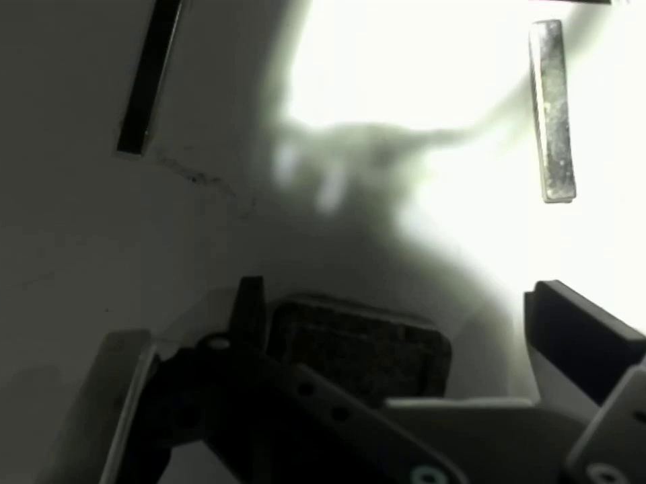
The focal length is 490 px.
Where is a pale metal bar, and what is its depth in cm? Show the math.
Location: (553, 110)
Edge pixels: (534, 113), (568, 110)
Size in pixels = sqrt((568 - 534)^2 + (113 - 110)^2) = 34 px
Real size ≈ 1.2 cm
Depth = focal length * real size / size in pixels = 490 * 1.2 / 34 = 17.3 cm
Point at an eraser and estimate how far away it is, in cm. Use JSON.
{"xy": [360, 350], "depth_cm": 16.3}
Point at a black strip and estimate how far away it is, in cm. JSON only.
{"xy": [148, 84], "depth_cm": 19.0}
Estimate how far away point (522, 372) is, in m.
0.17
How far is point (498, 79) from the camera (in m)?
0.18
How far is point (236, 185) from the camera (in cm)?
18.2
